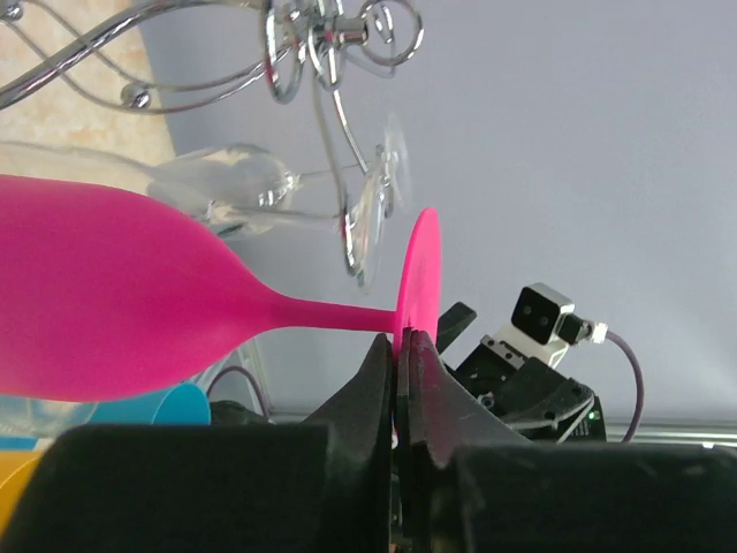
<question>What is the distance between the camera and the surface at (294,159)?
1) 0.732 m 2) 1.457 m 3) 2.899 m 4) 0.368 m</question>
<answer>1)</answer>
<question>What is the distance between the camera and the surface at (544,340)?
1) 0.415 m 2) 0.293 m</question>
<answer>1)</answer>
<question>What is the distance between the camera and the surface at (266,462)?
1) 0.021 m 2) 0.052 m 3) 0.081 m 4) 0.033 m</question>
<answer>4)</answer>
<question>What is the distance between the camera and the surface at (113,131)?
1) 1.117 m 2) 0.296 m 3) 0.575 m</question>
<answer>3)</answer>
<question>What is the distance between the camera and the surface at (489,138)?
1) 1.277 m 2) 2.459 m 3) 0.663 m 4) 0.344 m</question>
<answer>3)</answer>
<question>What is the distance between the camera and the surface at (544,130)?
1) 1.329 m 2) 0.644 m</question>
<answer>2)</answer>
